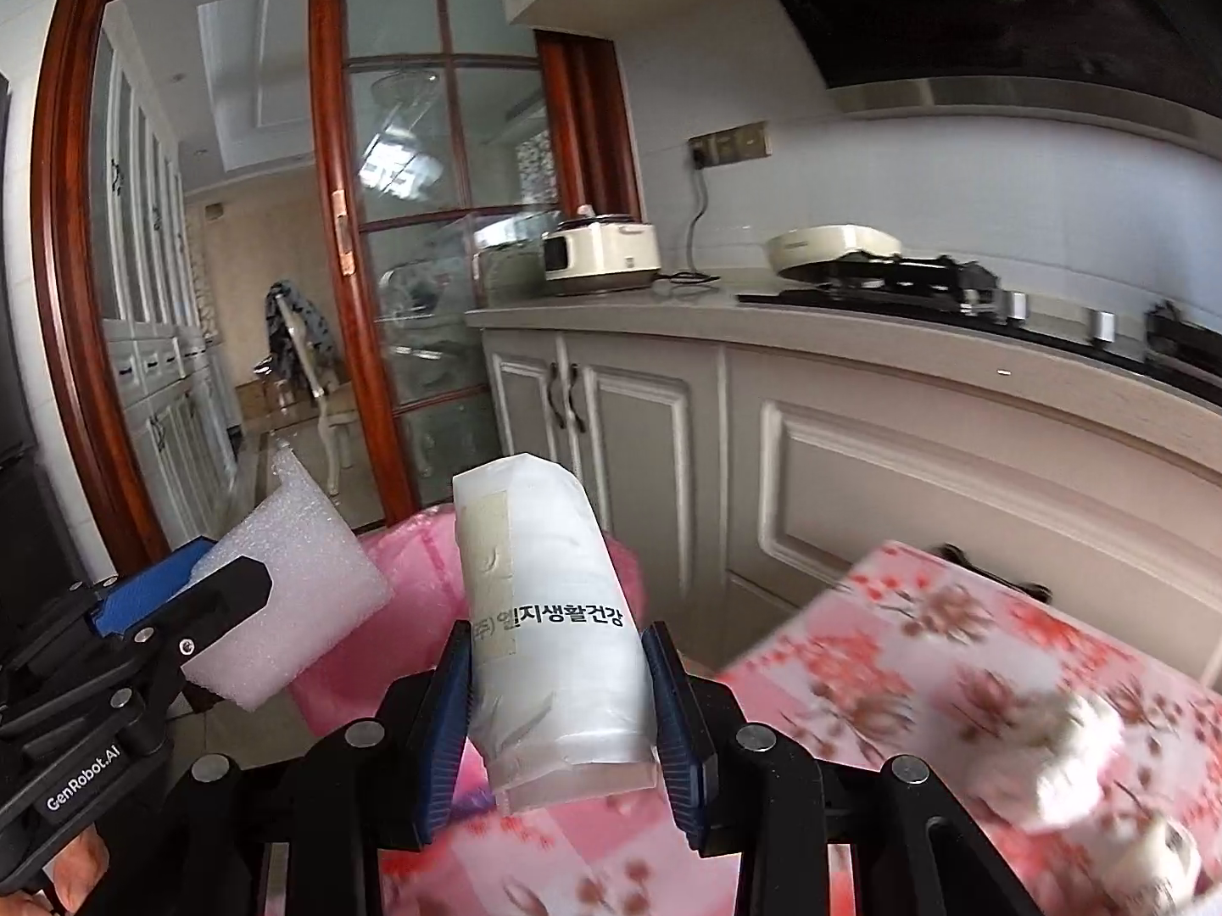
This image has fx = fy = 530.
the white bag near (561,720) range from camera = 4 in.
